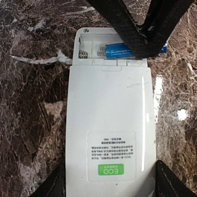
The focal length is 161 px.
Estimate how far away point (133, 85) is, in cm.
10.1
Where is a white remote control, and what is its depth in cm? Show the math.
Location: (110, 112)
Opposite edges: (66, 111), (153, 111)
Size in pixels = 153 - 66 = 87 px
True size ≈ 5.3 cm
Depth = focal length · true size / size in pixels = 161 · 5.3 / 87 = 9.8 cm
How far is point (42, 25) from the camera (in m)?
0.132
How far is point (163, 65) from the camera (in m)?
0.127
